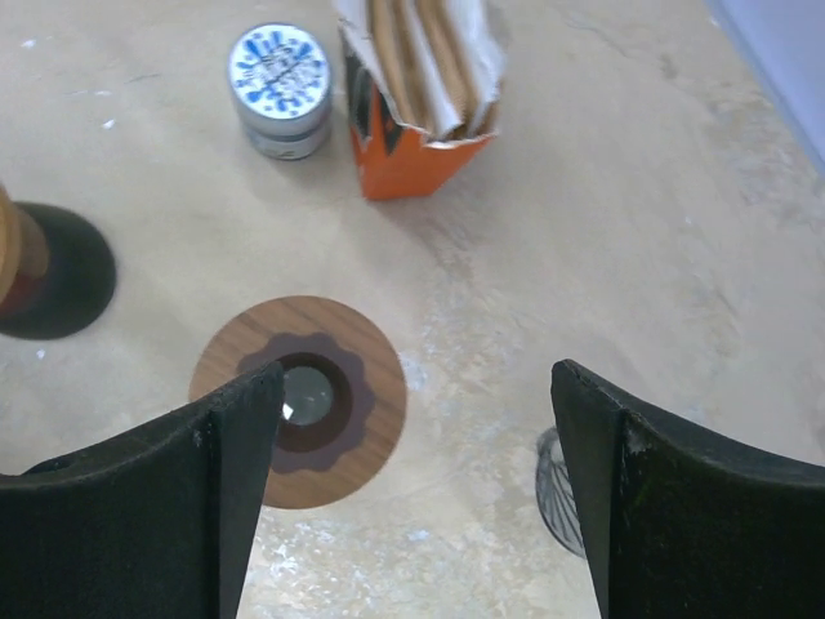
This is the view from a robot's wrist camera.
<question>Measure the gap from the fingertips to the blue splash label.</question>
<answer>Roughly 248 mm.</answer>
